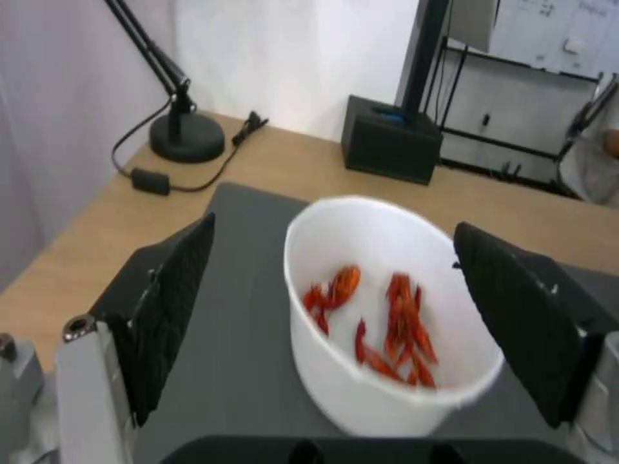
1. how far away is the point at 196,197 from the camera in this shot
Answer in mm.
Close to 537 millimetres.
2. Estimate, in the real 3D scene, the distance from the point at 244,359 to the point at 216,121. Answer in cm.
About 53.6 centimetres.
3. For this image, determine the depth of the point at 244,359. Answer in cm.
The camera is 34.8 centimetres from the point at 244,359.
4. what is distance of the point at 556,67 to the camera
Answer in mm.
Maybe 2612 millimetres.
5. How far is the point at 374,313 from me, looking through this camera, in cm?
The point at 374,313 sits about 40.1 centimetres away.
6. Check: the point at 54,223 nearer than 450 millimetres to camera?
No
